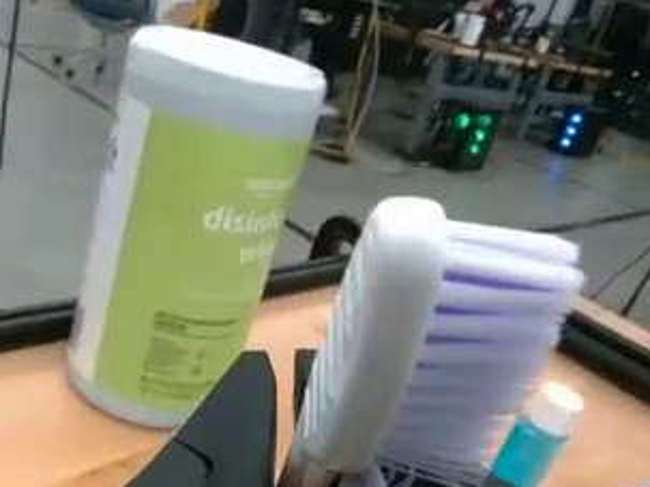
**what is distance of the spot at (65, 58) to the camera
In m, please. No need to be exact.**
4.7

**Please compare the spot at (292, 185) and the spot at (357, 185) and say which is nearer to the camera.**
spot at (292, 185)

**Tell which is farther away: the spot at (438, 112) or the spot at (582, 337).**
spot at (438, 112)

